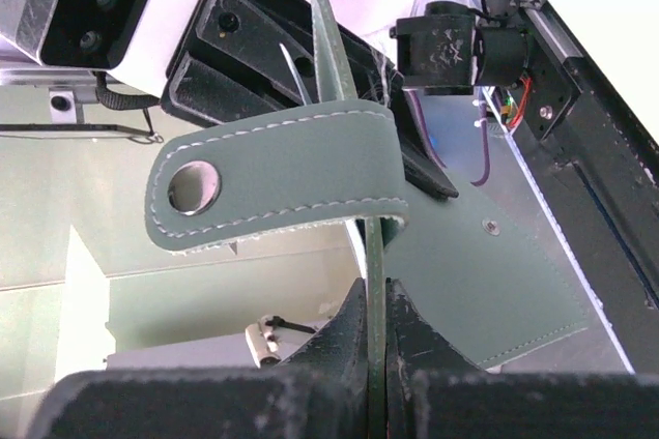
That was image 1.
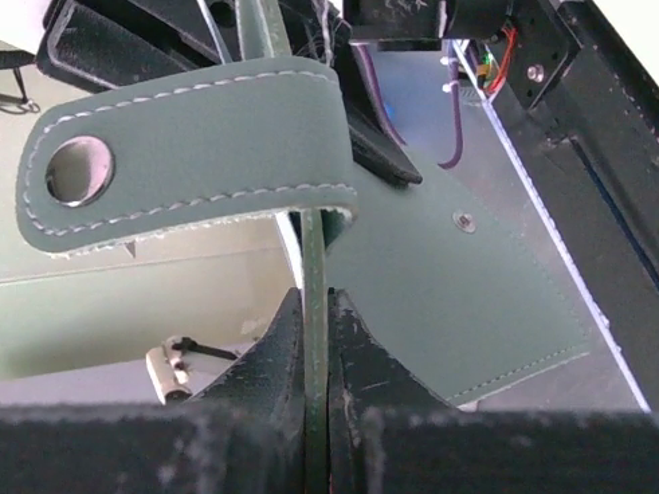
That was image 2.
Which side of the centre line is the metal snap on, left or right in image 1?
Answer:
left
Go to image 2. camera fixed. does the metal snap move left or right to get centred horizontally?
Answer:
right
